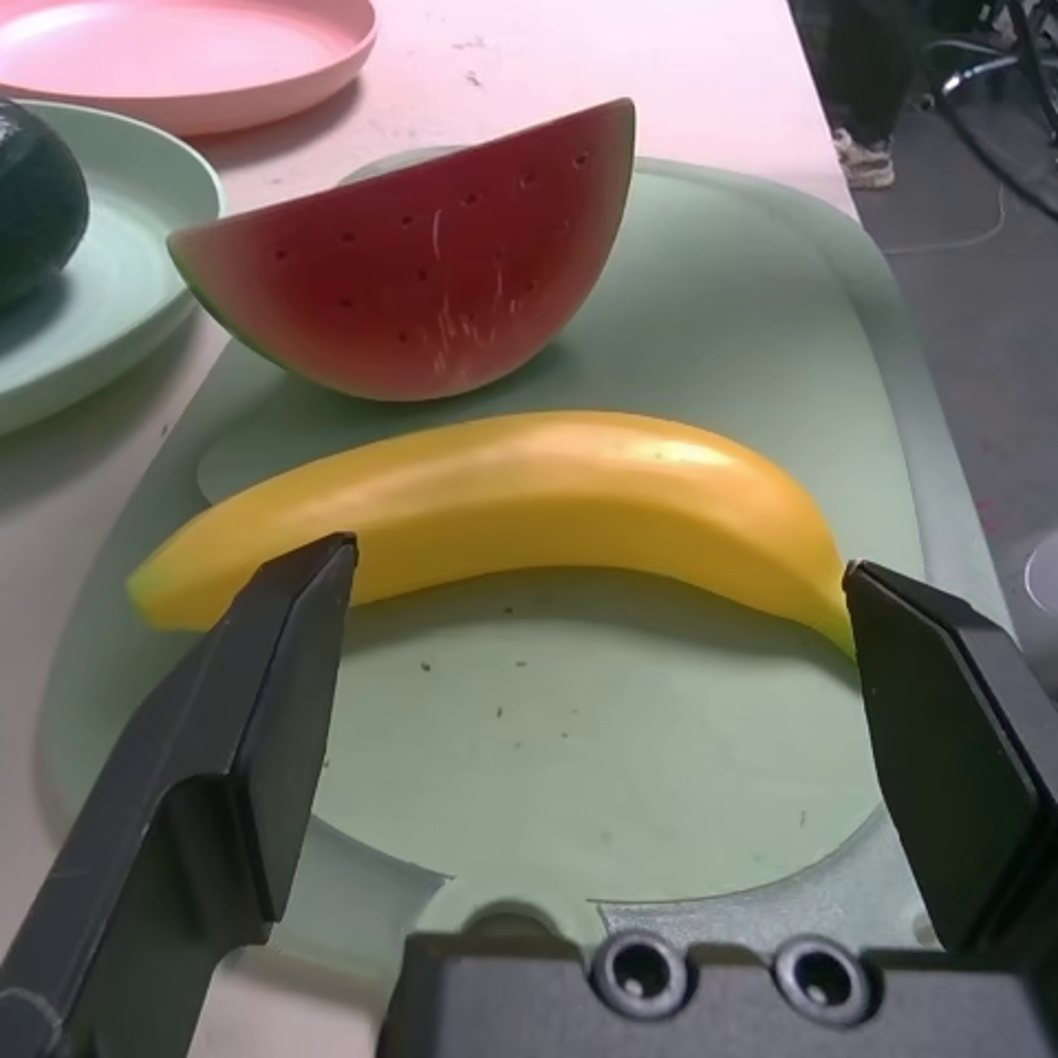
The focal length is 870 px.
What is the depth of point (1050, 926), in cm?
8.2
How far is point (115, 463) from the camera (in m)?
0.24
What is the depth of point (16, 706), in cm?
18.5
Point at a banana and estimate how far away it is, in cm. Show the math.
Pixel: (530, 508)
Edge pixels: (204, 512), (832, 539)
Size in the image = sqrt((832 - 204)**2 + (539 - 512)**2) = 629 px
Physical size ~ 13.5 cm
Depth = focal length * physical size / size in the image = 870 * 13.5 / 629 = 18.7 cm
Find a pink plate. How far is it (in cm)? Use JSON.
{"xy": [157, 45], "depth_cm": 42.7}
